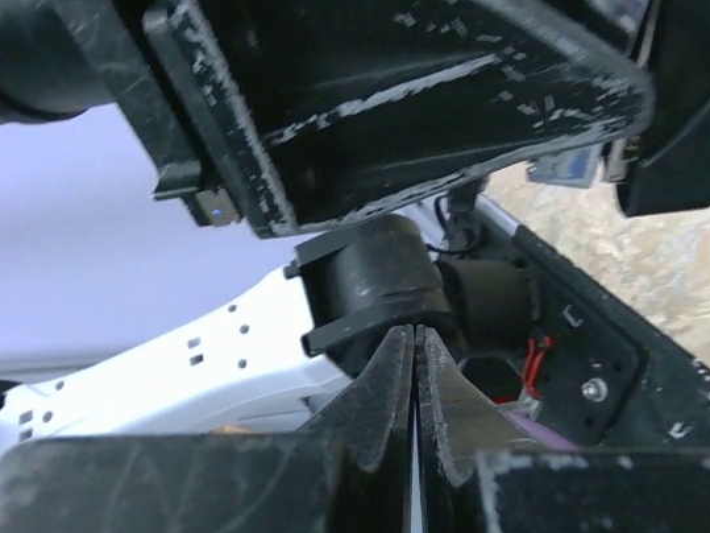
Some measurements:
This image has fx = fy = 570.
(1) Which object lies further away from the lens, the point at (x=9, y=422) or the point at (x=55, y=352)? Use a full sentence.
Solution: Seen from the camera, of the point at (x=9, y=422) and the point at (x=55, y=352) the further one is the point at (x=55, y=352).
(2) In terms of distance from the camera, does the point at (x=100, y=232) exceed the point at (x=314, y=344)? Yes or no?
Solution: yes
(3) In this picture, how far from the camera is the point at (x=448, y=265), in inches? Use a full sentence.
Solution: The point at (x=448, y=265) lies at roughly 13.5 inches from the camera.
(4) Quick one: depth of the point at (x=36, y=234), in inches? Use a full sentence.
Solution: The depth at the point at (x=36, y=234) is 21.0 inches.
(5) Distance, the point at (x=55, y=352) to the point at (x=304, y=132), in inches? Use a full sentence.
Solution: Between the point at (x=55, y=352) and the point at (x=304, y=132), the distance is 22.8 inches.
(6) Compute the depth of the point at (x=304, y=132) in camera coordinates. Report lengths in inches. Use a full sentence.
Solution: Relative to the camera, the point at (x=304, y=132) sits at a depth of 4.3 inches.
